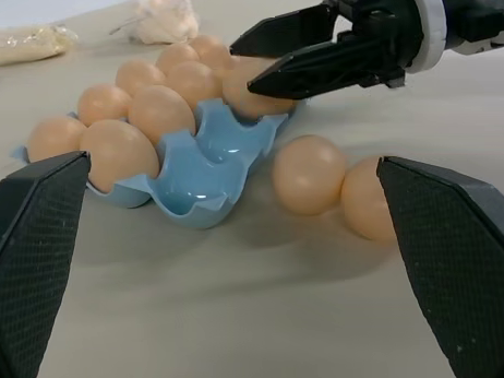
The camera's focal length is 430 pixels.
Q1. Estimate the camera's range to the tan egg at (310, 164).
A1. Around 0.218 meters.

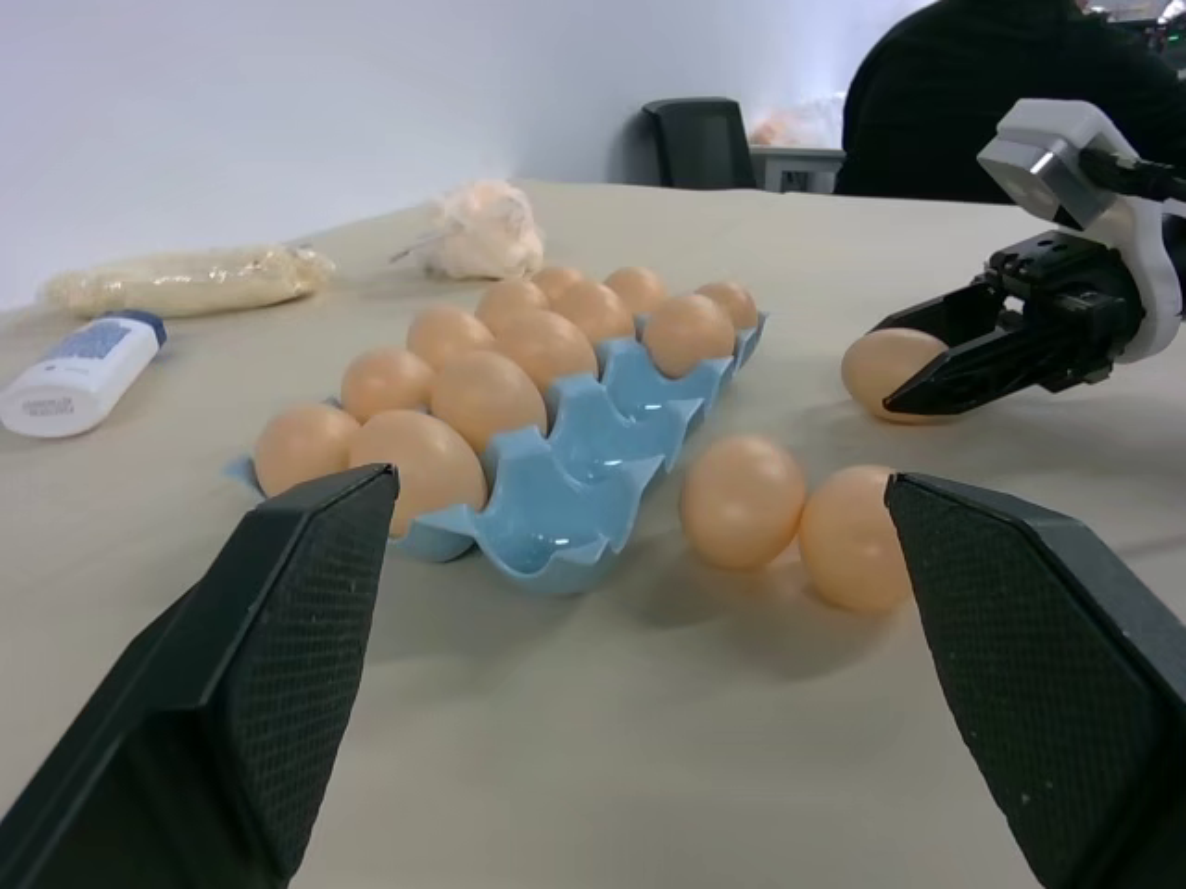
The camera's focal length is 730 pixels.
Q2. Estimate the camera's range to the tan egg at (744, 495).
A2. Around 0.216 meters.

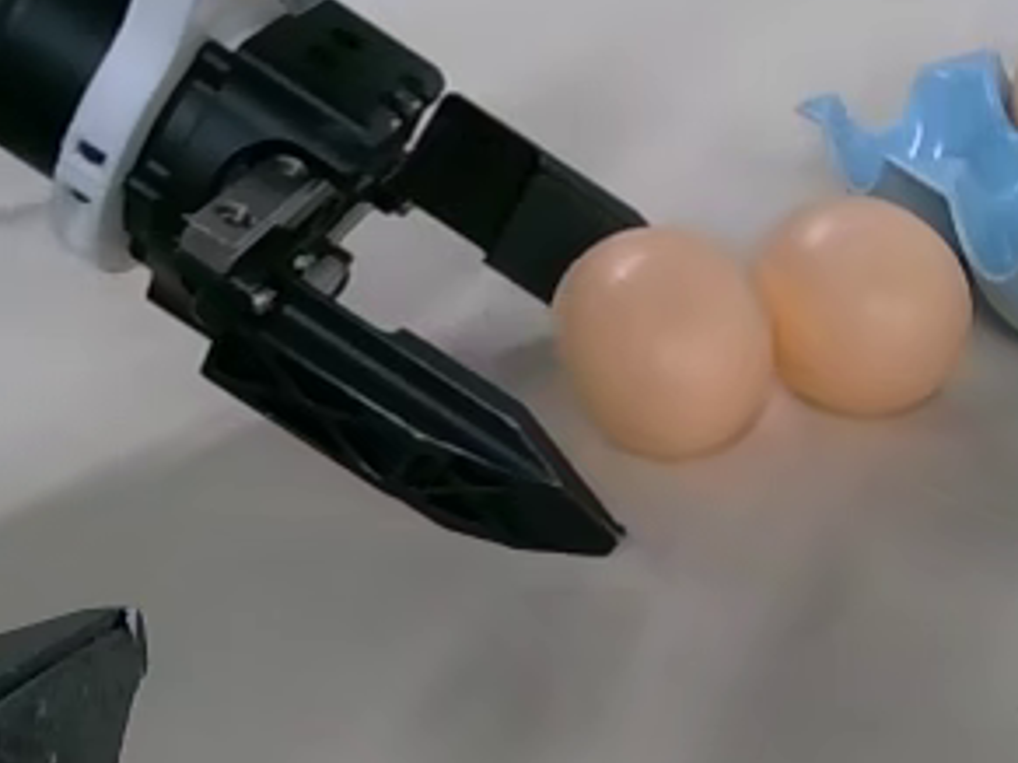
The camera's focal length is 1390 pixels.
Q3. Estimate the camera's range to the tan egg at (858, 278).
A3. Around 0.268 meters.

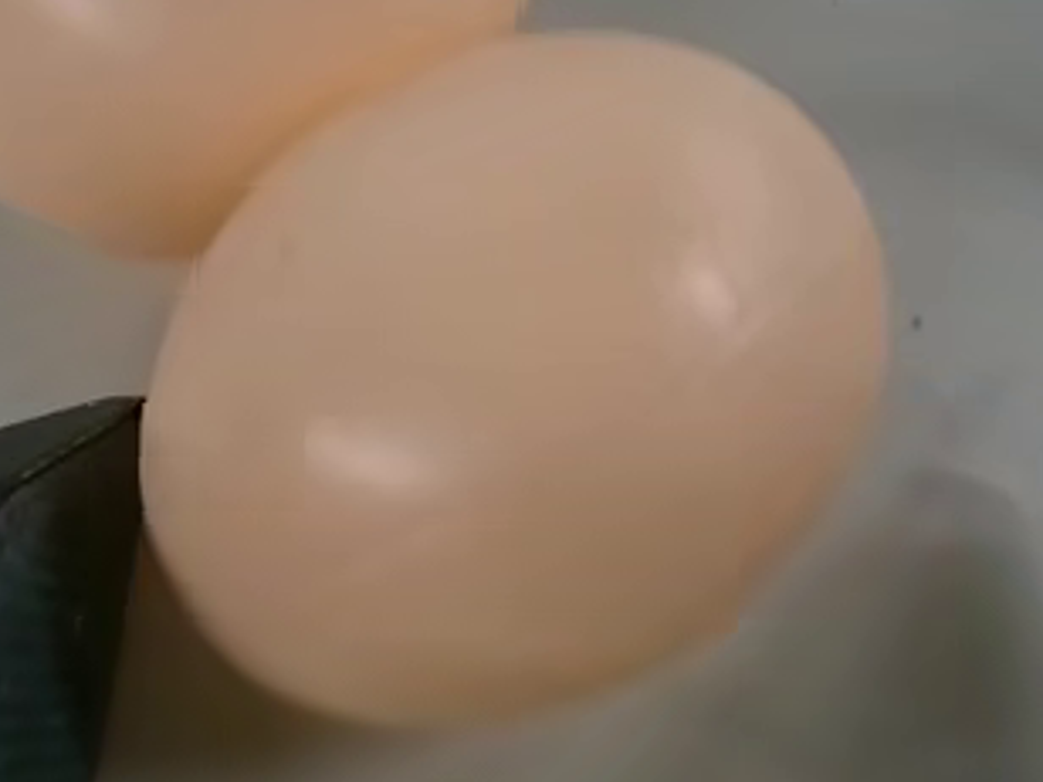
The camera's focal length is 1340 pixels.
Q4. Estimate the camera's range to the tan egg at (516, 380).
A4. Around 0.070 meters.

